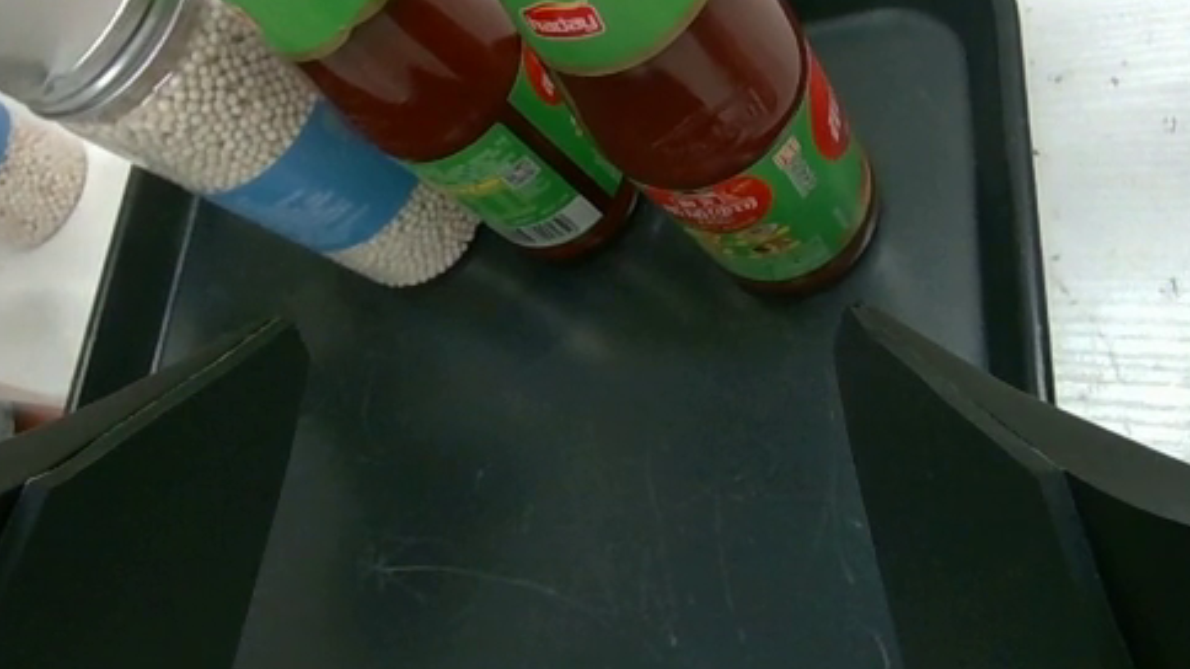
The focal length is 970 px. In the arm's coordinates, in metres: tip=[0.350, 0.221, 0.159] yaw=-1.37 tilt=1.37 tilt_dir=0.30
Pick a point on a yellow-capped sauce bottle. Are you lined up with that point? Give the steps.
Yellow-capped sauce bottle: at (689, 75)
Going straight down, the gripper lands at: (811, 495)
Offset right in the picture: about 0.015 m, after correcting for the viewing angle (in raw pixels, the point is left of the landing spot)
Offset up in the picture: about 0.056 m
Picture right, in the arm's axes = (cos(yaw), sin(yaw)) = (cos(-1.37), sin(-1.37)) = (0.199, -0.980)
Picture up, in the arm's axes = (-sin(yaw), cos(yaw)) = (0.980, 0.199)
Move = offset right * picture right + offset up * picture up = 0.015 * (0.199, -0.980) + 0.056 * (0.980, 0.199) = (0.058, -0.004) m
Target = tip + move = (0.350, 0.221) + (0.058, -0.004) = (0.408, 0.217) m
Length of the move = sqrt(0.058^2 + (-0.004)^2) = 0.058 m
Lined up (within 0.02 m)? 0.058 >= 0.02, so no
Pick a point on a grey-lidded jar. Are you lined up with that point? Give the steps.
Grey-lidded jar: at (111, 43)
Going straight down, the gripper lands at: (811, 495)
Offset right in the picture: about -0.111 m
Offset up in the picture: about 0.085 m
Picture right, in the arm's axes = (cos(yaw), sin(yaw)) = (cos(-1.37), sin(-1.37)) = (0.199, -0.980)
Picture up, in the arm's axes = (-sin(yaw), cos(yaw)) = (0.980, 0.199)
Move = offset right * picture right + offset up * picture up = -0.111 * (0.199, -0.980) + 0.085 * (0.980, 0.199) = (0.061, 0.126) m
Target = tip + move = (0.350, 0.221) + (0.061, 0.126) = (0.411, 0.347) m
Length of the move = sqrt(0.061^2 + 0.126^2) = 0.140 m
Lined up (within 0.02 m)? 0.140 >= 0.02, so no
